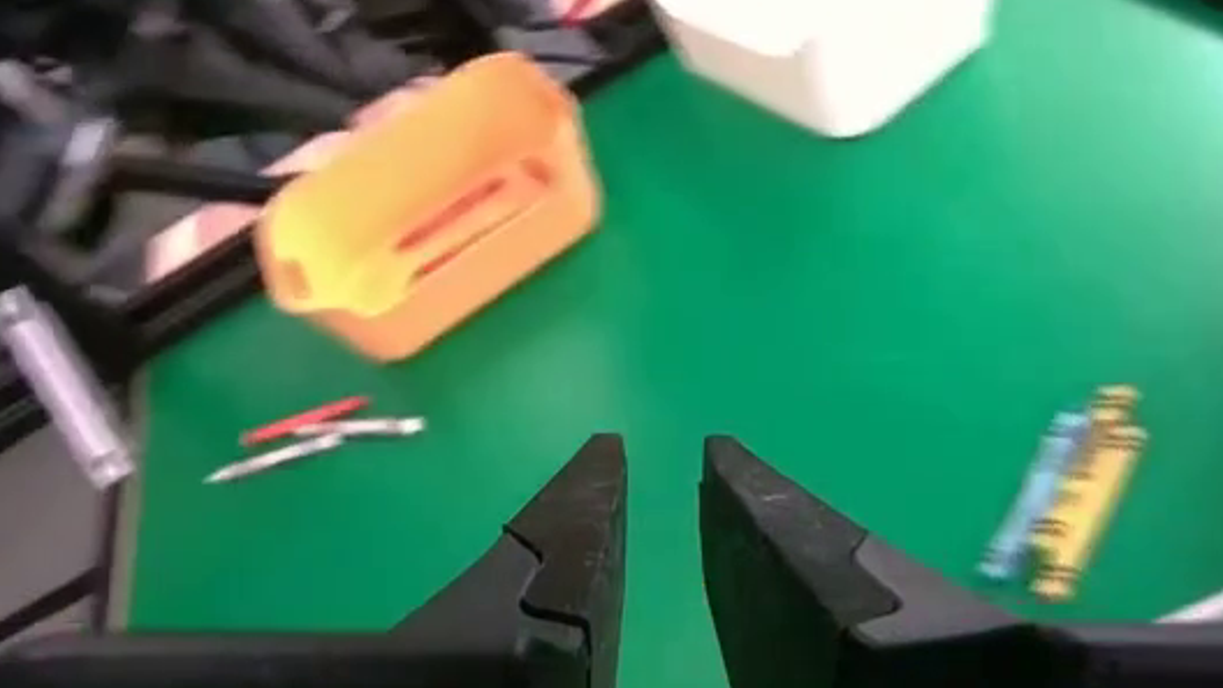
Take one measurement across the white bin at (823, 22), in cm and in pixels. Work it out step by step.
True span ≈ 20.2 cm
Edges: (668, 37), (987, 37)
Span in pixels = 987 − 668 = 319 px
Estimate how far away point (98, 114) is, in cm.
27.3
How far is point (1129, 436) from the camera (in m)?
0.288
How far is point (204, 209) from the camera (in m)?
0.721
